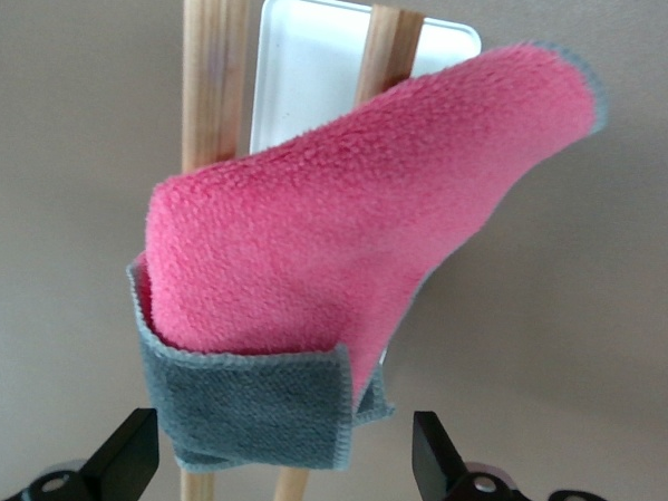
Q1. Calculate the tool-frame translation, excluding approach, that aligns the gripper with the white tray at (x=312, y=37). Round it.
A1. Right: 1 cm / up: 17 cm.

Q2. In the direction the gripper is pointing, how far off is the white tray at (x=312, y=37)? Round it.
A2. Approx. 7 cm.

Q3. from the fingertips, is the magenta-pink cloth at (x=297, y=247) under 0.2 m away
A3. Yes

